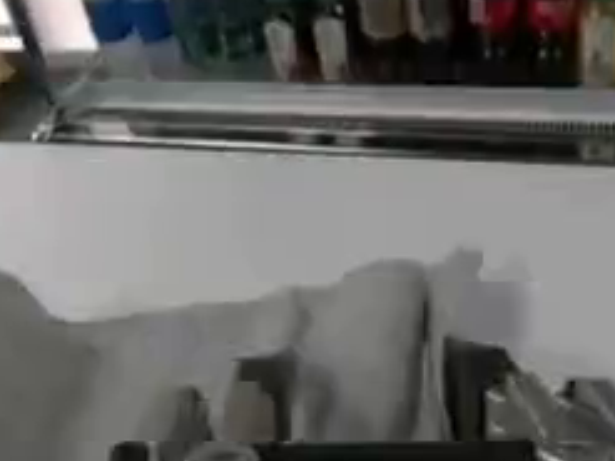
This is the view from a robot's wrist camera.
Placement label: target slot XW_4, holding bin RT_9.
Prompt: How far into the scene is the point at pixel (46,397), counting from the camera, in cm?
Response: 24.0

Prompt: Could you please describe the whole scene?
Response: The blurry photo shows a row of bottles along the top, behind a metal rail, with a plain white surface below it. Grey, fabric-like material fills much of the lower part. Some dark and shiny parts, probably belonging to the gripper, are visible along the bottom edge.

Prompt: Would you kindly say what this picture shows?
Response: It is a blurry close view of a white panel with bottles above it and grey, fabric-like material in front of it.

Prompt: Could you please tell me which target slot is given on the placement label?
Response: The target slot is XW_4.

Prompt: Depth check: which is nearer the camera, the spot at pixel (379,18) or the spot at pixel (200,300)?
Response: spot at pixel (200,300)

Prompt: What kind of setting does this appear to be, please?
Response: Possibly a shop's drinks display

